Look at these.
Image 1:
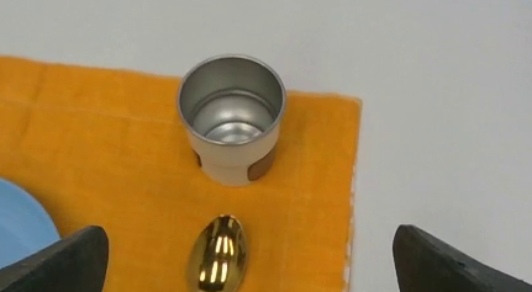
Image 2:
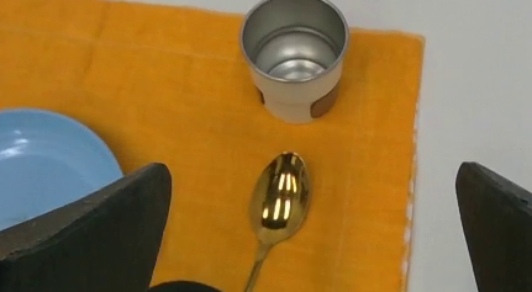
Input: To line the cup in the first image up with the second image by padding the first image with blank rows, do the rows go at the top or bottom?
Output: bottom
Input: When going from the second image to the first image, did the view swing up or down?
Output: up
